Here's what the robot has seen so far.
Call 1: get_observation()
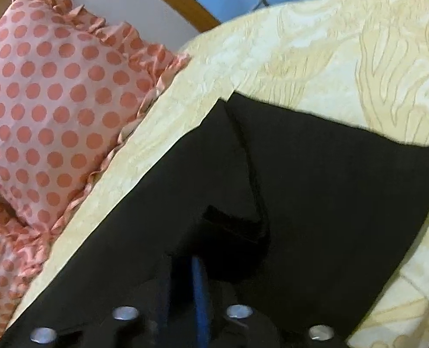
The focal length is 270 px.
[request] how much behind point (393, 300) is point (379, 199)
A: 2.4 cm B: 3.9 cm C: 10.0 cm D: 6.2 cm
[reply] A
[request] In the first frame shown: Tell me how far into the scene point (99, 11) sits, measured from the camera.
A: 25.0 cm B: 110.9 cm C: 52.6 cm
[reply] C
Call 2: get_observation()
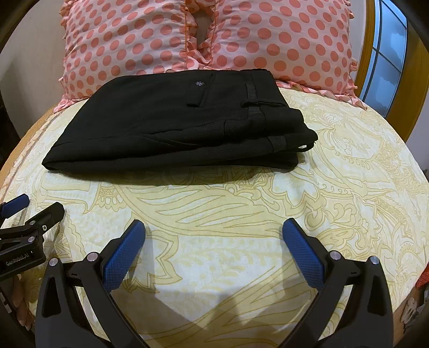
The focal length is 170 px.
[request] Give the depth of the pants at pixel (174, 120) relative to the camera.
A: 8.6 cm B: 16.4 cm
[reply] B
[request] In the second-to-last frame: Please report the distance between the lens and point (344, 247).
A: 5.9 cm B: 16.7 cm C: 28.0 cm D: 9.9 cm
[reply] D
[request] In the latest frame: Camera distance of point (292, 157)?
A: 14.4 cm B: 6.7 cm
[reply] A
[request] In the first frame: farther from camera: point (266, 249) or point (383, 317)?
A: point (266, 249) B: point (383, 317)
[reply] A
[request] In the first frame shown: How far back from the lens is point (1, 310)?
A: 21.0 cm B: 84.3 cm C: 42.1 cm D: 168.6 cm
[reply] C
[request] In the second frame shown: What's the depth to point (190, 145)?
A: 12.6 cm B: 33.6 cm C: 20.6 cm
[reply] A
